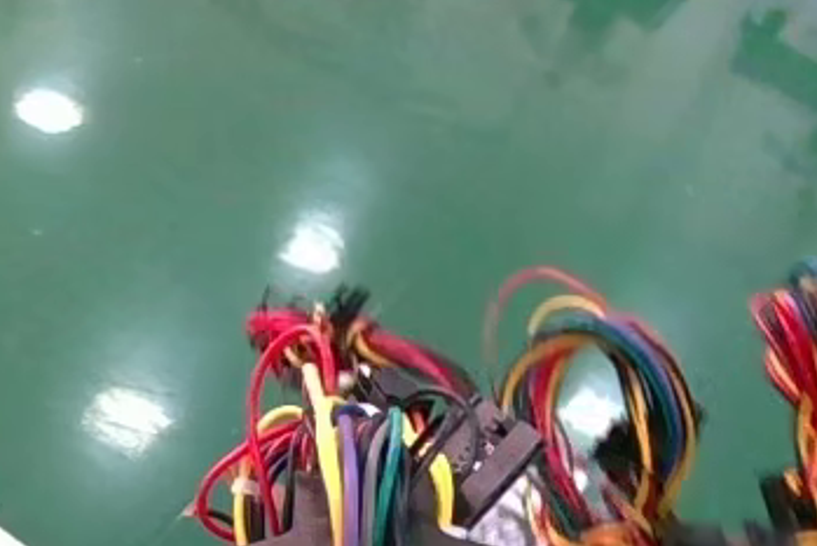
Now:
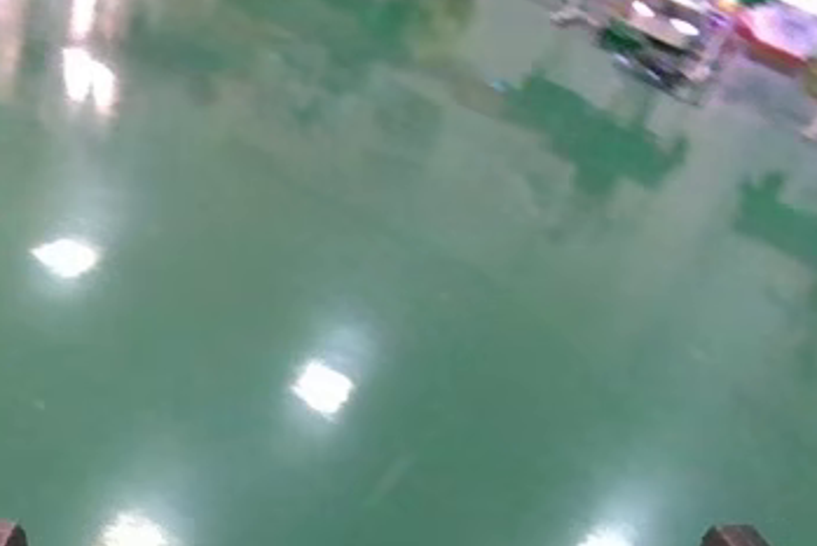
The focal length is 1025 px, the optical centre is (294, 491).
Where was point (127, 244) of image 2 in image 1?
[112, 88]
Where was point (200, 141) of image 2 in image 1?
out of view
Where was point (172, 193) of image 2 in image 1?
[162, 33]
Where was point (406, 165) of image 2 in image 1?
[399, 4]
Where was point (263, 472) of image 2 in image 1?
hidden
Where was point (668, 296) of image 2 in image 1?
[663, 136]
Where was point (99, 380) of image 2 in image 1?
[98, 217]
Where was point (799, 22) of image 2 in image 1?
out of view
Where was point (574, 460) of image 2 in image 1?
hidden
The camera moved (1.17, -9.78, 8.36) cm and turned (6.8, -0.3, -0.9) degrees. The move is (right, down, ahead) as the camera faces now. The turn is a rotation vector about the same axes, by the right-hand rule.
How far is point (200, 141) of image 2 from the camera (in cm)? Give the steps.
Same point in image 1: out of view, so can't triangulate
Depth by eye: about 320.3 cm
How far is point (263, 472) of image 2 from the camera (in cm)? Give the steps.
Same point in image 1: hidden, so can't triangulate
Depth by eye: about 207.4 cm
